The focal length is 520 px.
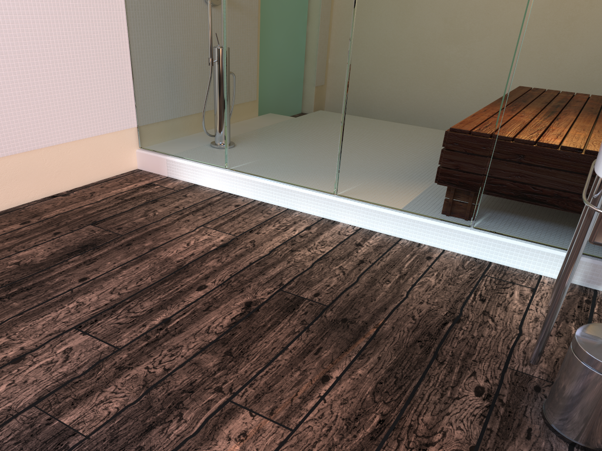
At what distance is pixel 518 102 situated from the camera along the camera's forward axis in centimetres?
204

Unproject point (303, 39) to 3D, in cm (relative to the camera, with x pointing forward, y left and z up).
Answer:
(239, -1, 95)

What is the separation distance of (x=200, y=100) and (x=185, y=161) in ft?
1.26

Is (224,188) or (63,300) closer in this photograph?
(63,300)

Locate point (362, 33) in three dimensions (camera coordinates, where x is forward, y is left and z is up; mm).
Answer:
(2248, -265, 918)

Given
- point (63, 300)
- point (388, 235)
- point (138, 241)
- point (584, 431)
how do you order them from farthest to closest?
point (388, 235), point (138, 241), point (63, 300), point (584, 431)

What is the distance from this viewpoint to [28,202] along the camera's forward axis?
8.75 feet

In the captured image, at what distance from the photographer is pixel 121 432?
135 centimetres

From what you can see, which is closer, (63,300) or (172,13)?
(63,300)

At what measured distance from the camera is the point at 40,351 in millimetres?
1615

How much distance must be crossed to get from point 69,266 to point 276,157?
45.5 inches

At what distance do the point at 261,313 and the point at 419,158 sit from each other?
3.39ft

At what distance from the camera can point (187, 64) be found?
2.78m

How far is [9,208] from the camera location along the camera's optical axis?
259 cm

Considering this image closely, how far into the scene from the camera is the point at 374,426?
142 centimetres

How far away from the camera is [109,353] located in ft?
5.34

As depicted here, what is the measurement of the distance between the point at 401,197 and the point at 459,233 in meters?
0.31

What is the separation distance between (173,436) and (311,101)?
1687mm

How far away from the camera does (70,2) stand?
256 cm

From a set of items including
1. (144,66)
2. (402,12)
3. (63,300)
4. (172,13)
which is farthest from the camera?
(144,66)

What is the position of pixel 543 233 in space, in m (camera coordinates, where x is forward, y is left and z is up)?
(2.19, -1.02, 0.05)

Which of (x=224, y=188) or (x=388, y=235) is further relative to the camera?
(x=224, y=188)

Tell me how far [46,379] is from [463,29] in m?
1.93
